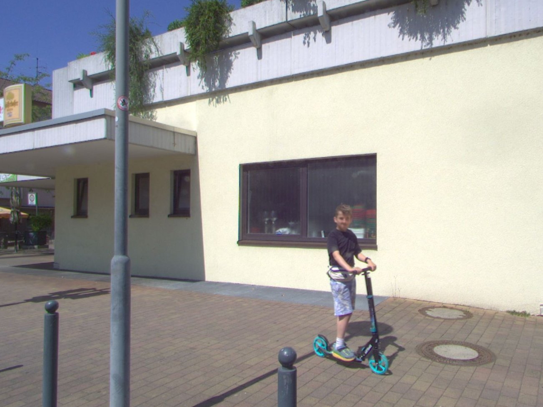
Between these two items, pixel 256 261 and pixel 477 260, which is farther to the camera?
pixel 256 261

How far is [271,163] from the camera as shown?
8.06 meters

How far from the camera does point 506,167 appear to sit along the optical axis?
5600mm

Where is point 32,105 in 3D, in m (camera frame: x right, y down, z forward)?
(-4.87, -1.94, 9.12)

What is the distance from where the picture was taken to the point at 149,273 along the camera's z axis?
981cm

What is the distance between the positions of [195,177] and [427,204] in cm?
503

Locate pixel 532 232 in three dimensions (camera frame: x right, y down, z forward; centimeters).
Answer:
(368, 40, 537)

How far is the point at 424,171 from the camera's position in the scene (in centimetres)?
628

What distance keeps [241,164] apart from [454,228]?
432 centimetres

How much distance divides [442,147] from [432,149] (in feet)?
0.54

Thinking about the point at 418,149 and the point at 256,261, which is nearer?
the point at 418,149

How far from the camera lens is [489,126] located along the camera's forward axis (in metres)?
5.74

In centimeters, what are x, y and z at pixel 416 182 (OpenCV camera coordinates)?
(233, -32, 635)

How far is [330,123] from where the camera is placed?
285 inches

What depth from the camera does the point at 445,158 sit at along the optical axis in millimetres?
6096

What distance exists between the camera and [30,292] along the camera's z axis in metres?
8.01

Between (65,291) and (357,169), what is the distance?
582cm

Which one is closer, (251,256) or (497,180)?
(497,180)

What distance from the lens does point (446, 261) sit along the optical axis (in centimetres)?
603

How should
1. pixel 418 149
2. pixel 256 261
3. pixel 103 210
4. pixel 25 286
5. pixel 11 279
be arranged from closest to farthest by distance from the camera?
pixel 418 149 < pixel 256 261 < pixel 25 286 < pixel 11 279 < pixel 103 210

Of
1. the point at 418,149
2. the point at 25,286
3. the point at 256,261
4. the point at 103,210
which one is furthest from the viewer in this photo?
the point at 103,210

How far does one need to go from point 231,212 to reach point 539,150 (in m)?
5.61

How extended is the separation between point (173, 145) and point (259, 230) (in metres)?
2.42
